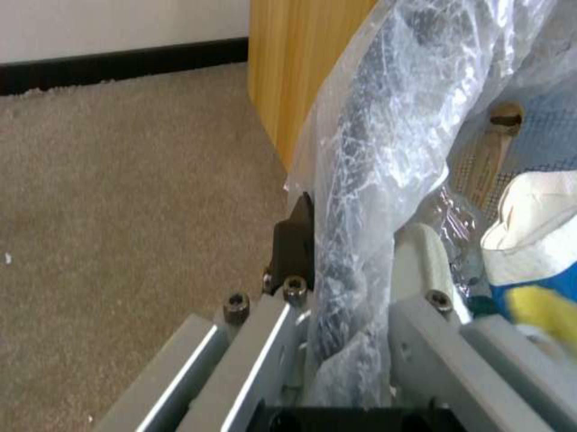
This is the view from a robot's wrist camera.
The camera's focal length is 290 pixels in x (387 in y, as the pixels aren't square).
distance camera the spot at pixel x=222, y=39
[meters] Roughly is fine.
0.73 meters
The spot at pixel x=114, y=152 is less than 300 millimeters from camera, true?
no
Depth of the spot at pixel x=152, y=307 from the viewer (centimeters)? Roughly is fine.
40 centimeters
